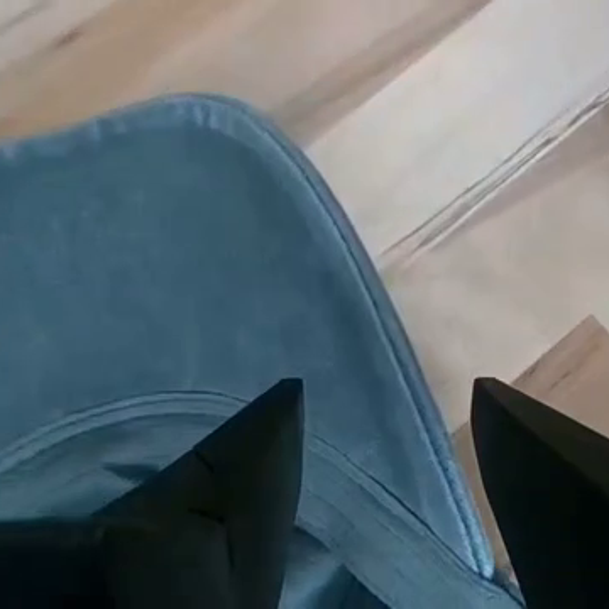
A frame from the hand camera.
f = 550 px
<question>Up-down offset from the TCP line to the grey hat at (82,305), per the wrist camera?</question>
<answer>Up 0.005m.</answer>
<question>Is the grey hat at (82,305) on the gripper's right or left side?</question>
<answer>Left.</answer>
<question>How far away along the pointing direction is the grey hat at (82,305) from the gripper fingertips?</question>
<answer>Around 0.040m.</answer>
